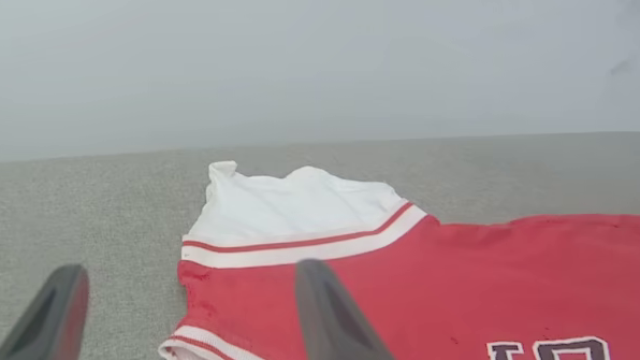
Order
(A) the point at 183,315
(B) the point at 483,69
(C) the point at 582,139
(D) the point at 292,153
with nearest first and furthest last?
(A) the point at 183,315, (D) the point at 292,153, (C) the point at 582,139, (B) the point at 483,69

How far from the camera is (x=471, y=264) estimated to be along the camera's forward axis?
348mm

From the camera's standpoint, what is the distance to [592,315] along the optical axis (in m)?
0.324

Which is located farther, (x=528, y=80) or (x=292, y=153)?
(x=528, y=80)

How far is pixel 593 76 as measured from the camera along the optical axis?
0.848 m

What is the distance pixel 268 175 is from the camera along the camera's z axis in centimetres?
43.0

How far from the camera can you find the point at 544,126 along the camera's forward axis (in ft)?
2.833

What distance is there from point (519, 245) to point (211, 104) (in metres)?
0.396

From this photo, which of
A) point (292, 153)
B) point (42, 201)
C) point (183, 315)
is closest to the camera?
point (183, 315)

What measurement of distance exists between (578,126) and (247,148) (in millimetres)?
606

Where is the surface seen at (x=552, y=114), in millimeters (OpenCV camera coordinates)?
(333, -93, 858)

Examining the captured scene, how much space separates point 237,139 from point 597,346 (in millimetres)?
472

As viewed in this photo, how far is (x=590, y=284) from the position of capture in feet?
1.146

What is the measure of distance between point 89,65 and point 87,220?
0.295 meters

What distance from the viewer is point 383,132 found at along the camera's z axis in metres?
0.755

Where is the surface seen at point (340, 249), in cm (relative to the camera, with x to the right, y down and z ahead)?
(1.3, 4.3, 33.5)

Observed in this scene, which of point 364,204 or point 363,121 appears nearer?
point 364,204

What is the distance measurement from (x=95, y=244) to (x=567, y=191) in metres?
0.373

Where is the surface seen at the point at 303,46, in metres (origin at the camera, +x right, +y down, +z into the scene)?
(-0.022, -0.157, 0.651)

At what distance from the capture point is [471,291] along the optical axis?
32.5 cm

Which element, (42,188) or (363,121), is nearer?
(42,188)

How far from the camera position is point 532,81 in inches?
31.95

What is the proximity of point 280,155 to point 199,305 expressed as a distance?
0.230 metres
